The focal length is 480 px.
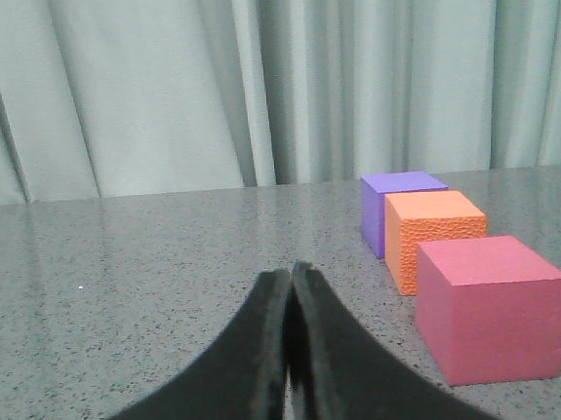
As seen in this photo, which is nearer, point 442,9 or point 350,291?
point 350,291

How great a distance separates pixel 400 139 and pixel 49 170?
1.608ft

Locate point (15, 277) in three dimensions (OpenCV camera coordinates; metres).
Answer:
(-0.232, 0.058, 0.428)

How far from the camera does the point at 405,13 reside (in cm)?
64.6

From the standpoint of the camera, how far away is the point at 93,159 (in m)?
0.652

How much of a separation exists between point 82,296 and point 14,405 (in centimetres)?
12.4

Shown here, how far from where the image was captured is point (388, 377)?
68 mm

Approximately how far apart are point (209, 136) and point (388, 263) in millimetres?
345

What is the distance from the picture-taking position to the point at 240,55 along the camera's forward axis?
619 millimetres

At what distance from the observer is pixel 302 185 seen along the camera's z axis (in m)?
0.657

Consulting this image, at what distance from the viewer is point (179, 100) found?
62.8cm

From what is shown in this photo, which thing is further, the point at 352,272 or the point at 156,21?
the point at 156,21

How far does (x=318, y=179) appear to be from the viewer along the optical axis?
27.31 inches

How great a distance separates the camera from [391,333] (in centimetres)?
30.6

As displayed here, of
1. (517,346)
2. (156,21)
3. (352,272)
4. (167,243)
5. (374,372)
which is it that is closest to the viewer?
(374,372)

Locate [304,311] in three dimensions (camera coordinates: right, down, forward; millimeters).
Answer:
(5, 19, 93)

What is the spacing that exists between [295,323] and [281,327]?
0.049 feet

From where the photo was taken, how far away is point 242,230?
50.1cm

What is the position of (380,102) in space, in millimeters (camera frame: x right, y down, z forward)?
(138, -148, 654)

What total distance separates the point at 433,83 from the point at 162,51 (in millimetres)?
367

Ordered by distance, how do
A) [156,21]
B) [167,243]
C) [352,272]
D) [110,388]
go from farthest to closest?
1. [156,21]
2. [167,243]
3. [352,272]
4. [110,388]

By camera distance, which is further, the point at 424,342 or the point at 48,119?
the point at 48,119

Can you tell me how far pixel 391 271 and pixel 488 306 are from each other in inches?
5.35
